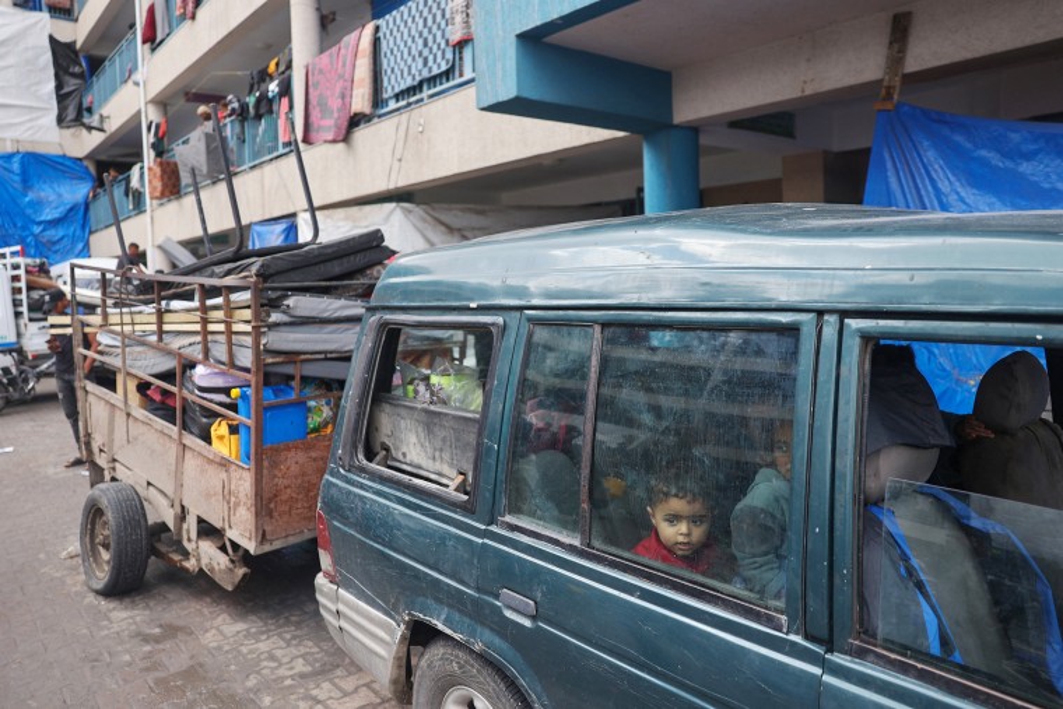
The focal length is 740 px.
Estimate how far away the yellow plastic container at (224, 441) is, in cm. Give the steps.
Endpoints: (225, 418), (225, 457)
True span: about 21.4 cm
Span in pixels = 457 - 418 = 39 px
Depth = focal length * true span / span in pixels = 740 * 21.4 / 39 = 406.1 cm
